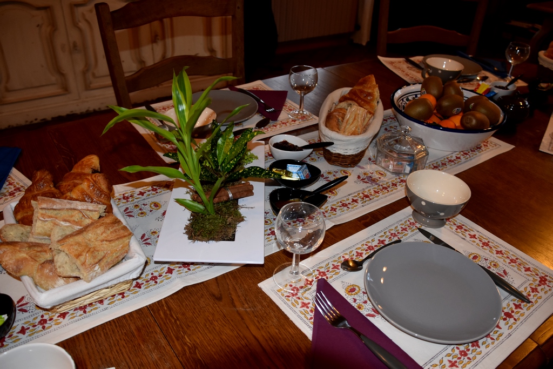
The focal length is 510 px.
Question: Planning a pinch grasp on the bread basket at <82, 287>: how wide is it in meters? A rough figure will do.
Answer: Roughly 0.21m.

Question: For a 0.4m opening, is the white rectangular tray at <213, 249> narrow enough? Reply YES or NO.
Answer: YES.

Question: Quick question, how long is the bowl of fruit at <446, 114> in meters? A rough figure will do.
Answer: Roughly 0.32m.

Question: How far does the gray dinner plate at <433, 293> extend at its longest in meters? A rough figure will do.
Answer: Roughly 0.27m.

